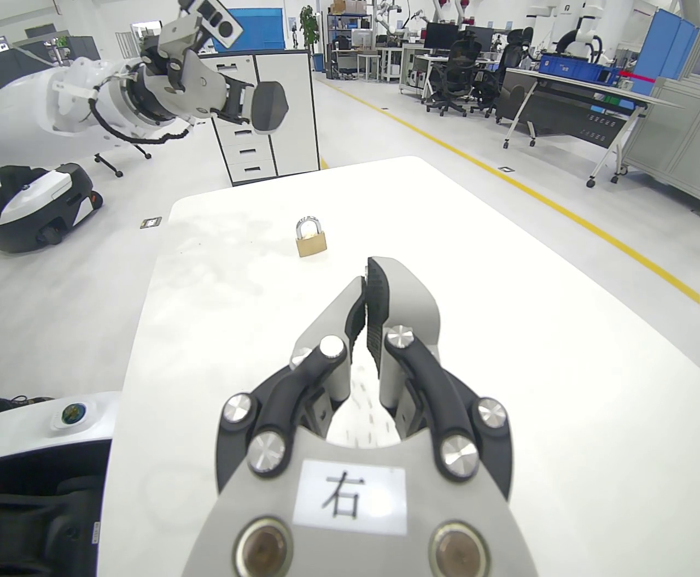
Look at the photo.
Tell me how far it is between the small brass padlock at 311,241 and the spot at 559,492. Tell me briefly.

378 mm

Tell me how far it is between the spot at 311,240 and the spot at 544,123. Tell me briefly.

approx 3321 mm

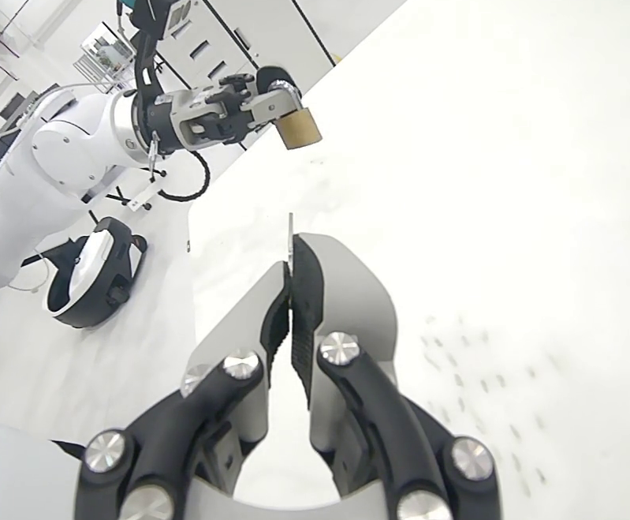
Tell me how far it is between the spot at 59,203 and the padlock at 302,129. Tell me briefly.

297 mm

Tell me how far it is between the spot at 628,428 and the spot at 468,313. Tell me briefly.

approx 104 mm

